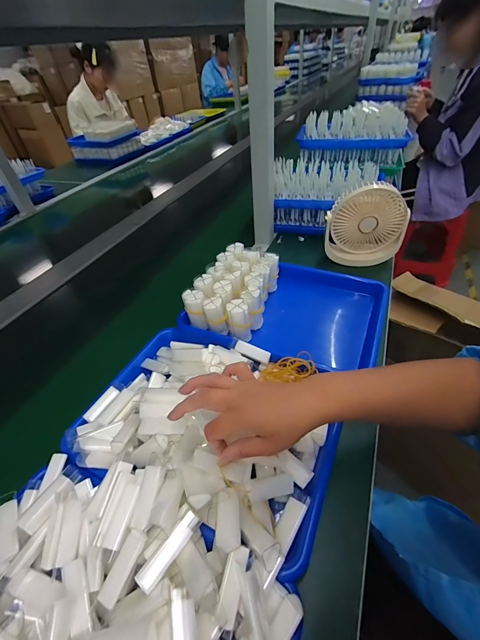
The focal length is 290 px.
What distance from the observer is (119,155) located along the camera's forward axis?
4.742ft

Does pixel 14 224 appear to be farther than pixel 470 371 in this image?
Yes

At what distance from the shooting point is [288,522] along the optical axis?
305 mm

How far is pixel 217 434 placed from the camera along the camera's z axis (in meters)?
0.295

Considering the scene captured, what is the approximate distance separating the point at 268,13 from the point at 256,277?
16.53 inches

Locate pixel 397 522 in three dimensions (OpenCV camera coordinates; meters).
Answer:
(0.219, 0.282, 0.408)

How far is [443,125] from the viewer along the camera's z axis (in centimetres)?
115.1

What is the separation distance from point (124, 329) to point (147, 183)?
1250mm

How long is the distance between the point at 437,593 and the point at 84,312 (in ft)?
2.414

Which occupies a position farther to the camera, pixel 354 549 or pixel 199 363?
pixel 199 363

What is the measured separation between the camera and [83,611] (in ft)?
0.836

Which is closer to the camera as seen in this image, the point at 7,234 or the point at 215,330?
the point at 215,330

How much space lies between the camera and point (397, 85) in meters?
1.492

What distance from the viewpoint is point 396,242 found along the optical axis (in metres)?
0.624

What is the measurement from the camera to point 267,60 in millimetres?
508

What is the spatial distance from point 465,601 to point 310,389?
0.183 metres

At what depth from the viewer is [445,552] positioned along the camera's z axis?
31.4 cm

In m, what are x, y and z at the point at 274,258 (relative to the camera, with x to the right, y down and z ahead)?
(0.066, -0.116, 0.553)

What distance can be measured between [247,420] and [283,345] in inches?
14.94

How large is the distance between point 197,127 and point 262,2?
5.180 ft

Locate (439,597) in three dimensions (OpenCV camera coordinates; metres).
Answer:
(0.155, 0.215, 0.228)

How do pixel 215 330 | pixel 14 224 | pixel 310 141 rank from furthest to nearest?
pixel 14 224 > pixel 310 141 > pixel 215 330

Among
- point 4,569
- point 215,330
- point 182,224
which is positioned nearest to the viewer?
point 4,569
